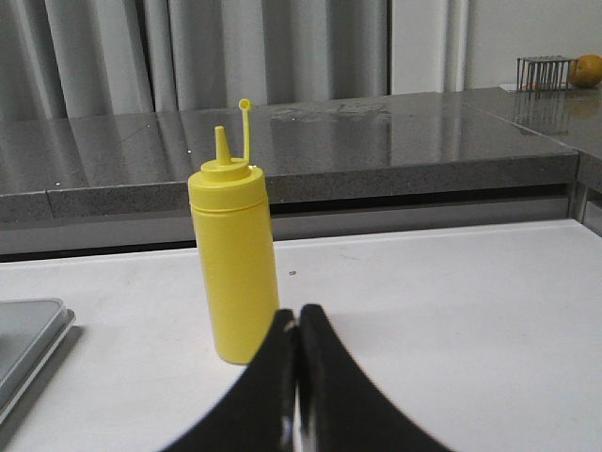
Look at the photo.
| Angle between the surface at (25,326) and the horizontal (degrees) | 2 deg |
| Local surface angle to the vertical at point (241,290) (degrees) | 0 deg |
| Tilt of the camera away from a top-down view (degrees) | 67 deg |
